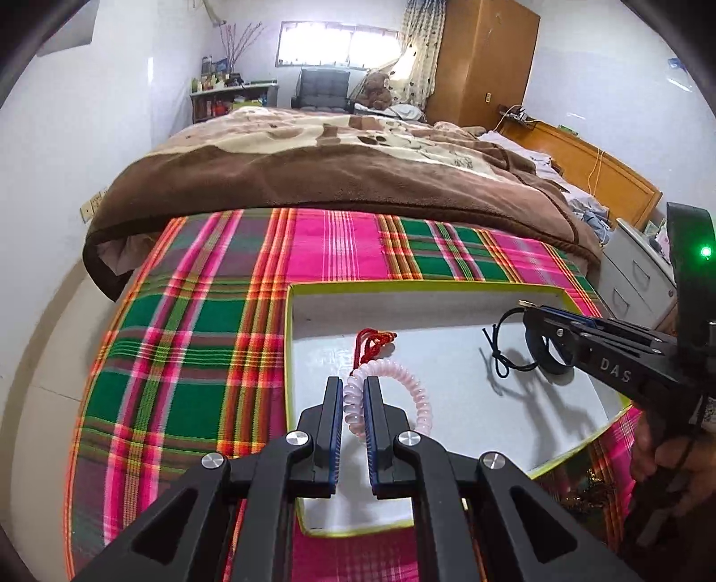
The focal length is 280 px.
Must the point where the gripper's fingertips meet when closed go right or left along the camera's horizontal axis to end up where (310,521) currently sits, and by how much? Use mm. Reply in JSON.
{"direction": "left", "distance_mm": 23}

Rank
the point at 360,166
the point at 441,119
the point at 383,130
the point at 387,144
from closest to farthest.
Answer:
the point at 360,166 → the point at 387,144 → the point at 383,130 → the point at 441,119

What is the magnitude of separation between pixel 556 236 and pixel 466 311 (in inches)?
29.47

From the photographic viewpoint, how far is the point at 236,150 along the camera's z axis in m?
0.590

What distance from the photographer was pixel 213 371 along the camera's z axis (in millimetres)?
163

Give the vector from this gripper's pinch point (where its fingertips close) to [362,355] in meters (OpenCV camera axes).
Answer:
(0.005, -0.007, 0.051)

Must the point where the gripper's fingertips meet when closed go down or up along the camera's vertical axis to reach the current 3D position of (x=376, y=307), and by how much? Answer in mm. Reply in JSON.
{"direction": "up", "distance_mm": 39}

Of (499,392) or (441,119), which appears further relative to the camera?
(441,119)

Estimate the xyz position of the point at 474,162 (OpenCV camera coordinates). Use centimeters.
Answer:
(49.3, -62.2, 93.6)

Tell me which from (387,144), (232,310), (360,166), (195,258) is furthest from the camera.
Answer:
(387,144)

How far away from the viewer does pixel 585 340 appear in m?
0.114

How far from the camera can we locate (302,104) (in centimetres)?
191.1

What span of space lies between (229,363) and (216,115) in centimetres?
266.5

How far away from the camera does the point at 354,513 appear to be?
4.59 inches

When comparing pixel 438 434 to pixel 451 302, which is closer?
pixel 438 434

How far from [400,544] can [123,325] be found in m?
0.251

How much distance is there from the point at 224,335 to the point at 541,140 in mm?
2176

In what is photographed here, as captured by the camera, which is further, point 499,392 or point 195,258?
point 195,258

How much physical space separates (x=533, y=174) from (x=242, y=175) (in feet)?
4.386

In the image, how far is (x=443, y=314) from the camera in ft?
0.723

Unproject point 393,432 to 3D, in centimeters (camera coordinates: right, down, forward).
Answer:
(1.2, 3.8, 8.2)

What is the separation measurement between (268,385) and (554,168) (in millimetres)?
1922

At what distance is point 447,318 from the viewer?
221mm

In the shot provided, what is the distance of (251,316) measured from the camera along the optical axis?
20.0 centimetres

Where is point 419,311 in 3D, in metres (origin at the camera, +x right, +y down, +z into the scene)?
(0.051, -0.001, 0.215)

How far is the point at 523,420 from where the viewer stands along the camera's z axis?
163 mm

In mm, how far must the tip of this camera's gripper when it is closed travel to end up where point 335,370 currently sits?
49
